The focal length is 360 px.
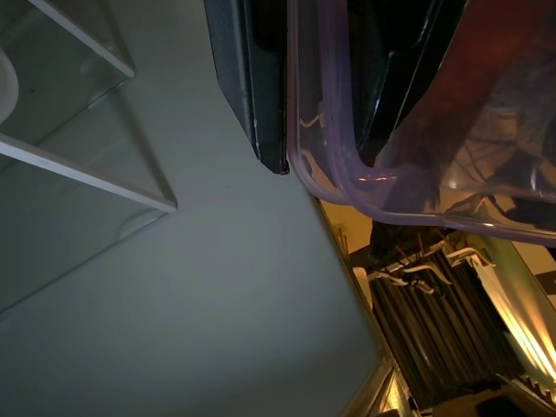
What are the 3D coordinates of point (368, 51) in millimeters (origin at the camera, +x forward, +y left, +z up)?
(73, -18, 32)

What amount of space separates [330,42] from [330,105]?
0.013m

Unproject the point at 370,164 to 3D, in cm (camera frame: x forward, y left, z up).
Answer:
(9.7, -2.5, 1.2)

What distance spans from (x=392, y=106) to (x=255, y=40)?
0.032m

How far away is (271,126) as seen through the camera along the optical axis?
0.081 m

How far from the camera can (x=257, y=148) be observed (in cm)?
8.8

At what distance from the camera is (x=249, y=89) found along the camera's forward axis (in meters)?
0.072

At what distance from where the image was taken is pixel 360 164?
9.4cm

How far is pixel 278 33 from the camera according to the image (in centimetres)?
6.3

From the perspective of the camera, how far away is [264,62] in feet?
0.219

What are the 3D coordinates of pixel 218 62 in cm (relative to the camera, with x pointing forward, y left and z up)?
(7.3, 1.2, 3.0)

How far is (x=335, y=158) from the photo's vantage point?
0.092 metres

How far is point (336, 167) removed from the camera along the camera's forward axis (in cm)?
9.4

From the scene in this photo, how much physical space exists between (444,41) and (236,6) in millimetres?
38

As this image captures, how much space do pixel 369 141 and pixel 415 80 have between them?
18 millimetres

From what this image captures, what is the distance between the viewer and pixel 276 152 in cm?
8.9
